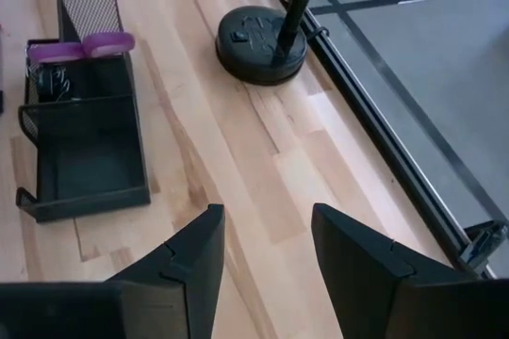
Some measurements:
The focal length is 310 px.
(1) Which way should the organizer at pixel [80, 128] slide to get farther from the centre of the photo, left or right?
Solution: left
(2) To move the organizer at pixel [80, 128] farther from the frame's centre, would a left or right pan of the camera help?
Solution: right
